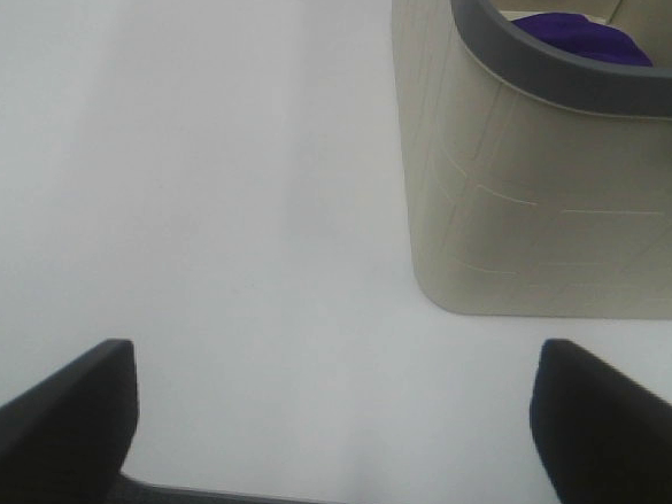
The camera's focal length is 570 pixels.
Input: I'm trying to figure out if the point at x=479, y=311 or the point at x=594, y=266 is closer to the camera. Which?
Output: the point at x=594, y=266
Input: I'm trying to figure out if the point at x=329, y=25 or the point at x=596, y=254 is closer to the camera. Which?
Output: the point at x=596, y=254
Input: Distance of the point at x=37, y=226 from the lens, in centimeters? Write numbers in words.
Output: thirty-nine centimetres
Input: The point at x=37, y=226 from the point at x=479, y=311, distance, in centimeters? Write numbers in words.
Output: thirty centimetres
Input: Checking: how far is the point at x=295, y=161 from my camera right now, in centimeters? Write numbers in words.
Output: forty-four centimetres
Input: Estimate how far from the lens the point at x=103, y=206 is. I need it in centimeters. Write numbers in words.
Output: forty-one centimetres
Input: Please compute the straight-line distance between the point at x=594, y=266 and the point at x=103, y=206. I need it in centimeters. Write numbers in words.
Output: thirty-two centimetres
